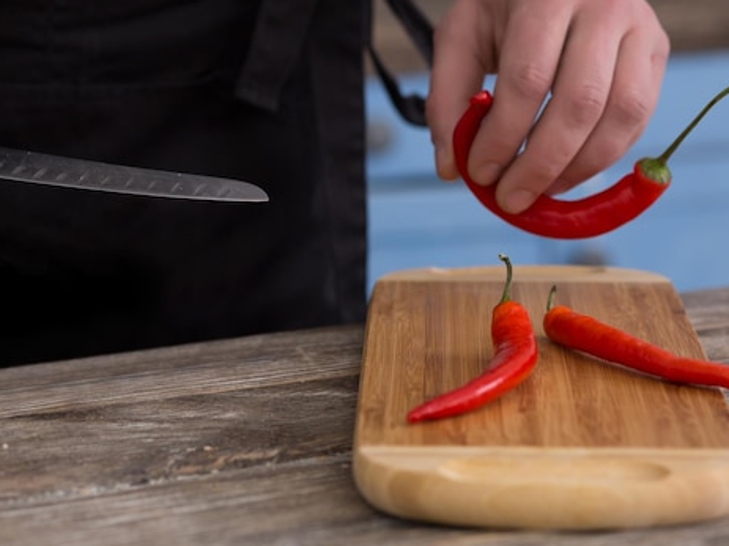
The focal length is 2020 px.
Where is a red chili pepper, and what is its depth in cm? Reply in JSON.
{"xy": [583, 208], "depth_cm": 89.1}
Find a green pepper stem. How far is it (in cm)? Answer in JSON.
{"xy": [696, 121], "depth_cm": 81.0}
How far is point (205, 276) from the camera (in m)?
0.989
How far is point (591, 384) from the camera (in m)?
0.764
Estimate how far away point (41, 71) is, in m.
0.945
